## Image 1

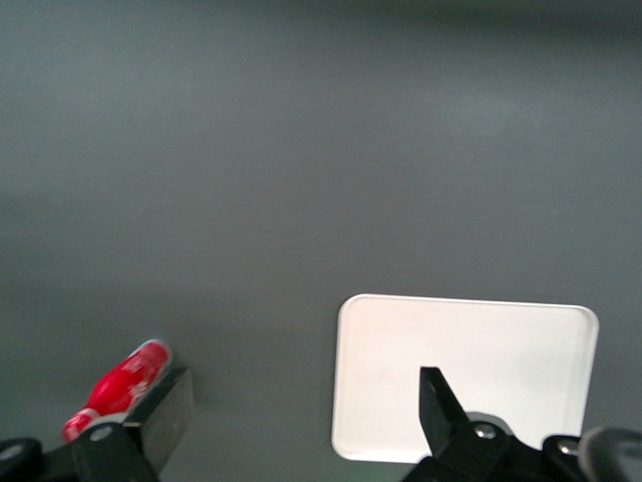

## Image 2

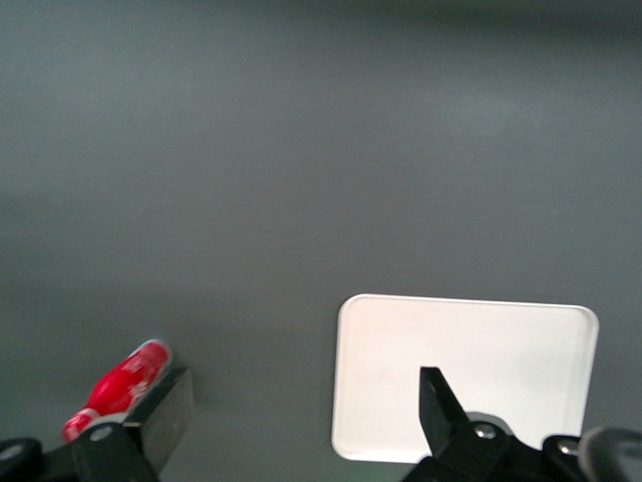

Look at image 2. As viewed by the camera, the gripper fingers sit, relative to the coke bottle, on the right.
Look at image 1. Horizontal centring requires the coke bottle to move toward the right.
